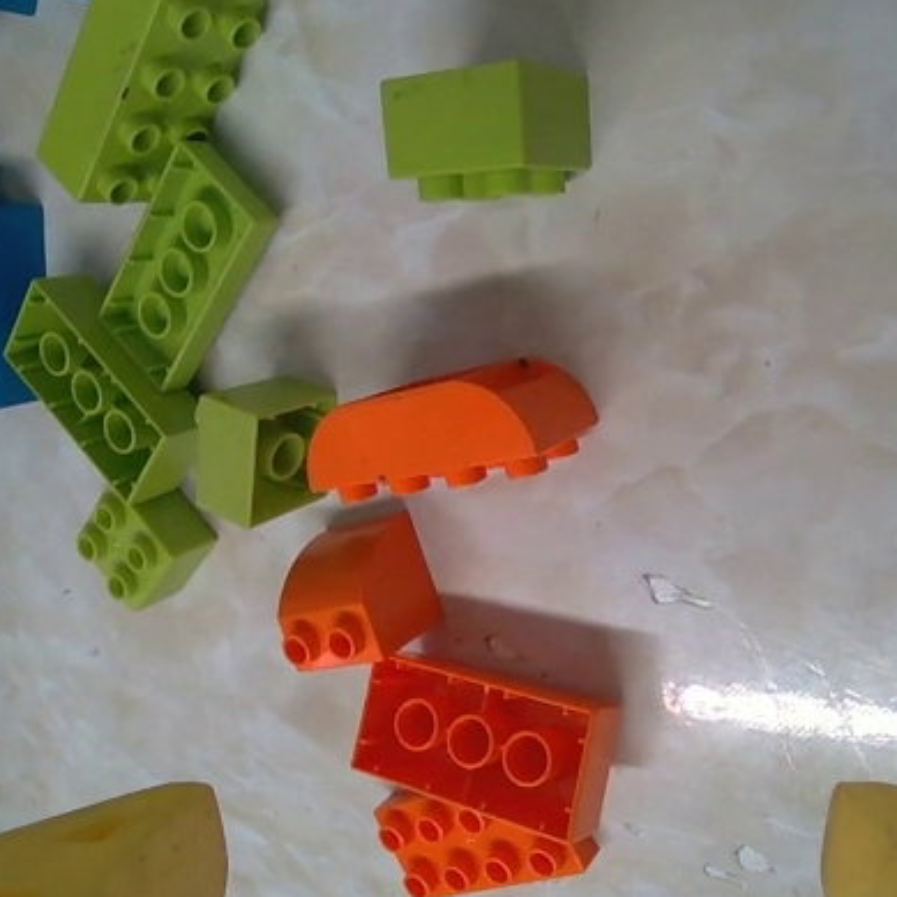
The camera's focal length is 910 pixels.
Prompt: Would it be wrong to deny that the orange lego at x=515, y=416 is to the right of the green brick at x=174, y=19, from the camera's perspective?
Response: yes

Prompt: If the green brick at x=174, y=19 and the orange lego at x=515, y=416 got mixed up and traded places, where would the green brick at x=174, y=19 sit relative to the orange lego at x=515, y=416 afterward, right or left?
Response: right

